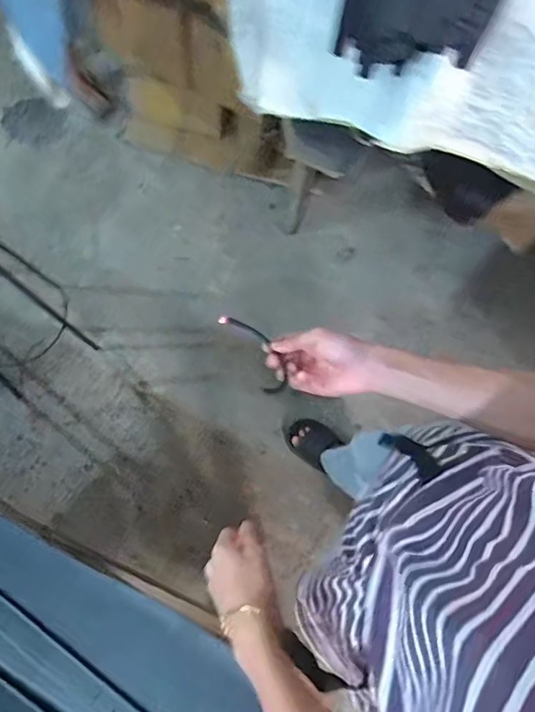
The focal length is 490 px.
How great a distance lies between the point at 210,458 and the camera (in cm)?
146.7

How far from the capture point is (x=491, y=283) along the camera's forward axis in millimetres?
1656

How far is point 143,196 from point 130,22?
0.519 m

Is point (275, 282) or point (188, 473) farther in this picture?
point (275, 282)

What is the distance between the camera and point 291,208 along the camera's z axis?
1760 mm

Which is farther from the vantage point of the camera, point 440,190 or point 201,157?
point 201,157

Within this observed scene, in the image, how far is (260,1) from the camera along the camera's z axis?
1.005 m

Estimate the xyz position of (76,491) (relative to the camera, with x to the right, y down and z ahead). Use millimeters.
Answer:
(-544, 387, 1393)

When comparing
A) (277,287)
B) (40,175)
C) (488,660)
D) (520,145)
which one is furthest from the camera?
(40,175)

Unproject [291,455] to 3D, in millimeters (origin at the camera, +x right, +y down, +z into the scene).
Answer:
(71, 298, 1469)

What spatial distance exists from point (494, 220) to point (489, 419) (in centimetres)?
111.0

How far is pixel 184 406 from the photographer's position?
1511 mm

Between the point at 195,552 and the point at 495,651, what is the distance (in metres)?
1.239

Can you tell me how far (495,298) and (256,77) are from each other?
1.060 metres

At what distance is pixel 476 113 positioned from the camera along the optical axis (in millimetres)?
946

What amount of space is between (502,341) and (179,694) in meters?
1.421

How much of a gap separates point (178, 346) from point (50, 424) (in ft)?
1.528

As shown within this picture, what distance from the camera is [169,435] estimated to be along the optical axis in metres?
1.481

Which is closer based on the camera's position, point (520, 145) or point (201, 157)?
point (520, 145)

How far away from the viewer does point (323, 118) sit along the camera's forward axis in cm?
108.2

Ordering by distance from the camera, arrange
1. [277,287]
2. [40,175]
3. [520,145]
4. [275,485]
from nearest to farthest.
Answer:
[520,145] < [275,485] < [277,287] < [40,175]

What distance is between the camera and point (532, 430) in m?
0.467

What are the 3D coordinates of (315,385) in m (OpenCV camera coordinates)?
(0.055, 0.035, 0.571)
